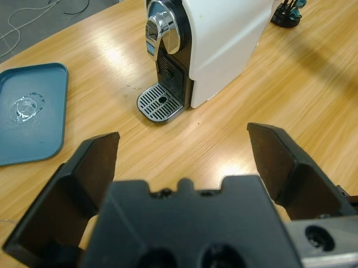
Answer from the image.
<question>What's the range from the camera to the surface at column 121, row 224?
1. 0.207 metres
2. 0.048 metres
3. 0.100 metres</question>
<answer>2</answer>
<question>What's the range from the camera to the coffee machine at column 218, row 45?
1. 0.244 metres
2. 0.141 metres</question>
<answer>1</answer>
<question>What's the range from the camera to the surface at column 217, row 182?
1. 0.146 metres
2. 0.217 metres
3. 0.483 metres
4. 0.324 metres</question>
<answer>4</answer>
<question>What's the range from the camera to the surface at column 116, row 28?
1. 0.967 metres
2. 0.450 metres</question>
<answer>2</answer>
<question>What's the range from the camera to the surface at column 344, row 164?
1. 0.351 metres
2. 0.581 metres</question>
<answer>1</answer>
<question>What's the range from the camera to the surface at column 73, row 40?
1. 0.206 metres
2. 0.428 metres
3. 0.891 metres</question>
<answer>2</answer>
